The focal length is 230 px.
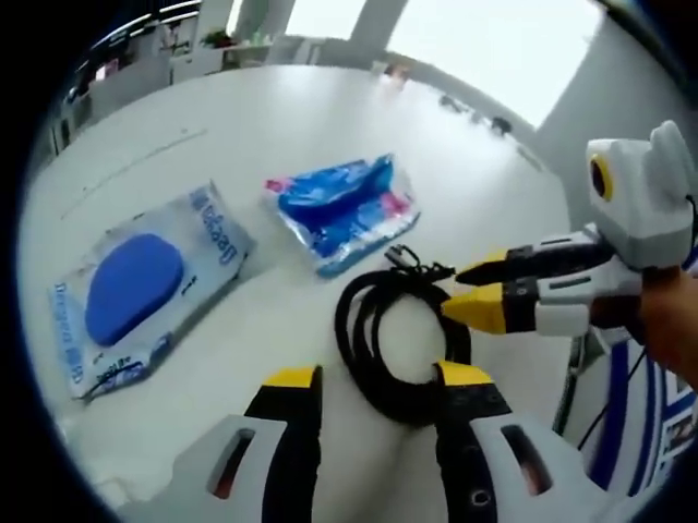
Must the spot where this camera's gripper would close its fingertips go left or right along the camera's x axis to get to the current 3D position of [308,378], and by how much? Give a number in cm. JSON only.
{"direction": "left", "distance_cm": 2.5}

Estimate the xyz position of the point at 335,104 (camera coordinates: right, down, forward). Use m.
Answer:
(-0.078, -0.350, 0.398)

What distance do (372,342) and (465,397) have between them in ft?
0.258

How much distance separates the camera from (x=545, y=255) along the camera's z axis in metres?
0.128

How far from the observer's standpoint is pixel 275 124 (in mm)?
282

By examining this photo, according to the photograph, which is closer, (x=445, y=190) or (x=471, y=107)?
(x=445, y=190)

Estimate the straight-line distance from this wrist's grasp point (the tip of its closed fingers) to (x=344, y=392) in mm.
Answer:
31

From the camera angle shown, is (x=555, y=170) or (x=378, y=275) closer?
(x=378, y=275)

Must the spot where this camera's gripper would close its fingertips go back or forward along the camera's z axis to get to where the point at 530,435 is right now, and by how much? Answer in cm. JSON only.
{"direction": "back", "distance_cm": 8.0}

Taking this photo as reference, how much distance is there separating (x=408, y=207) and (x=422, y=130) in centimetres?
33.3

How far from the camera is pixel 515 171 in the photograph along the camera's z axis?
55.8 centimetres

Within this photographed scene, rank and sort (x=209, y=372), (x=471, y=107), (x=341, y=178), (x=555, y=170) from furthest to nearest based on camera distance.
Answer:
(x=471, y=107), (x=555, y=170), (x=341, y=178), (x=209, y=372)

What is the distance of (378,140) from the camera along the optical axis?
33.7 cm

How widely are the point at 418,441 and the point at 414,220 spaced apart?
0.201 metres

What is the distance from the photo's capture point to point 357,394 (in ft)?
0.427

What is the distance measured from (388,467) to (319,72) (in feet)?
3.288

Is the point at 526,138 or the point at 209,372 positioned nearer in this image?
the point at 209,372

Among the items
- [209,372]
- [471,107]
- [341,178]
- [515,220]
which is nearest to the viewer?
[209,372]

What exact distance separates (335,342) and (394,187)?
178 mm

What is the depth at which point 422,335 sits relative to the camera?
0.168m

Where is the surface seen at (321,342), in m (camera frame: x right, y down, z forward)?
(-0.033, 0.048, 0.142)

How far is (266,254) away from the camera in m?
0.165

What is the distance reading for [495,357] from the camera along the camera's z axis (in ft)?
0.578

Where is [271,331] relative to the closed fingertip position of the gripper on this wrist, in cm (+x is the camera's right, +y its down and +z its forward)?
(-6.2, -1.0, 1.1)

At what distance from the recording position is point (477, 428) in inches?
2.16

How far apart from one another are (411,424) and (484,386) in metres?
0.076

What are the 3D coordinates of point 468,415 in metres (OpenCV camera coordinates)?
(0.034, 0.051, 0.064)
